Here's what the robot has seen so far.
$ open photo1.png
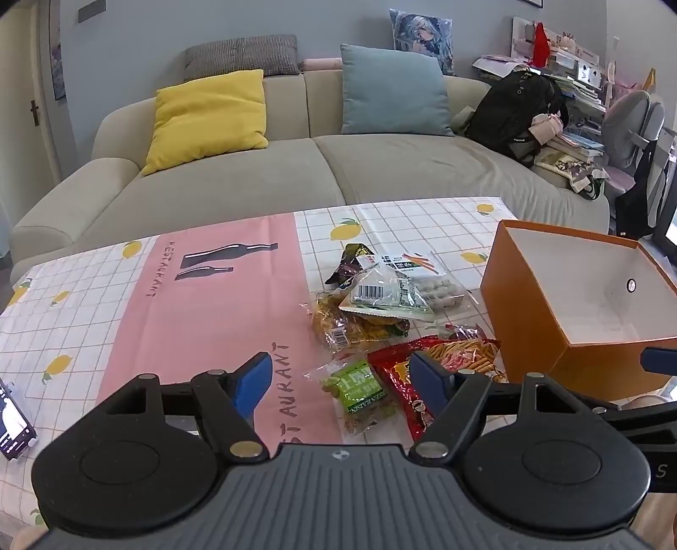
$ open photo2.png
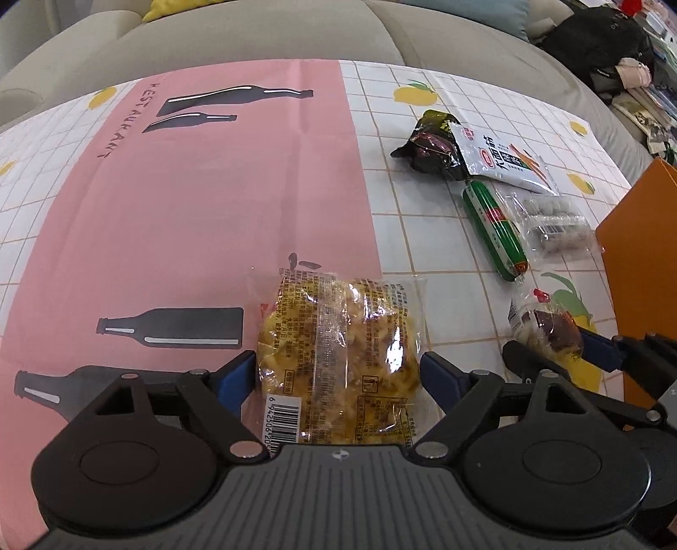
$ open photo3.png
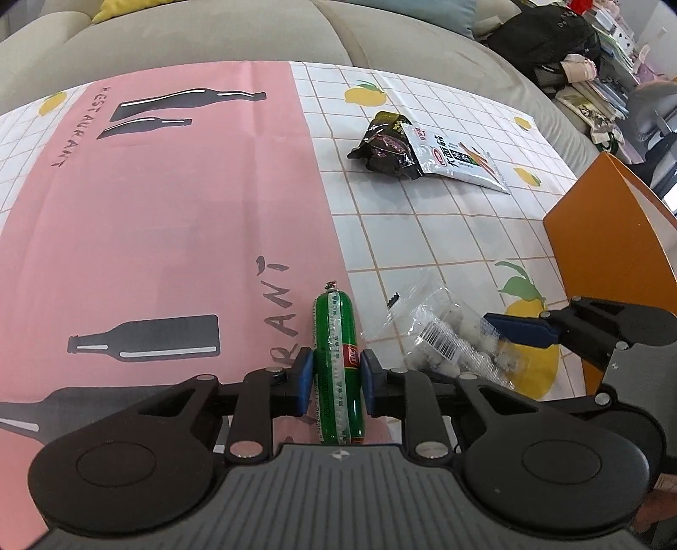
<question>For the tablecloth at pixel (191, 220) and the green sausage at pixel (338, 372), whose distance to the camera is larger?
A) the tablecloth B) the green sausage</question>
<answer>A</answer>
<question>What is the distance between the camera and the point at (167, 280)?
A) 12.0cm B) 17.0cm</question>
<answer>B</answer>
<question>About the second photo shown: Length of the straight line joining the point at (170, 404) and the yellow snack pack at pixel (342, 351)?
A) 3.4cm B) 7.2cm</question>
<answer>B</answer>
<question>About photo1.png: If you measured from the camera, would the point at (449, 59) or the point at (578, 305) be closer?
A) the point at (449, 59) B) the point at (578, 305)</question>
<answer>B</answer>
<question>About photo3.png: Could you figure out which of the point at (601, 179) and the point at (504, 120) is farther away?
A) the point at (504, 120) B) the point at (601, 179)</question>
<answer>A</answer>
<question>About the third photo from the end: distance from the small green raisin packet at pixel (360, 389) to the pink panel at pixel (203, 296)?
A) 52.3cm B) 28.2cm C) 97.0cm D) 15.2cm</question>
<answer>B</answer>
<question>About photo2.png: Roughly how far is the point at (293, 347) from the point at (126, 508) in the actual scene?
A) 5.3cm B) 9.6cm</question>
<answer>B</answer>
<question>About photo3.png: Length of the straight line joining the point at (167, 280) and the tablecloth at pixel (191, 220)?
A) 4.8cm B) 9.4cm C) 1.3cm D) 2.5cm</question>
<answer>A</answer>
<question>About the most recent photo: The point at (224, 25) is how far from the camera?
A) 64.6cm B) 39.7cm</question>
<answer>B</answer>
